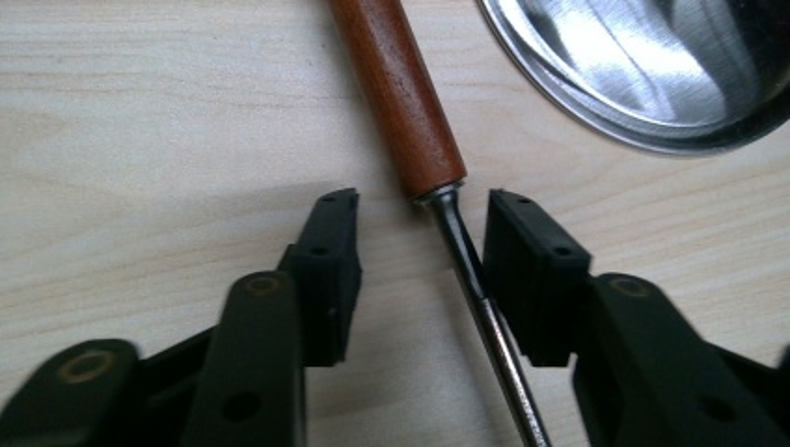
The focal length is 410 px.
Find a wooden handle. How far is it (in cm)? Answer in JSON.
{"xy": [371, 21], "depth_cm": 8.9}
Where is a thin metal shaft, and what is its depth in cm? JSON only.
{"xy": [442, 200], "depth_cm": 9.5}
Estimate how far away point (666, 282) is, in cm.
13.1
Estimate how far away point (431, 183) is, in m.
0.09
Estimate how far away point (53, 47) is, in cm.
10.0
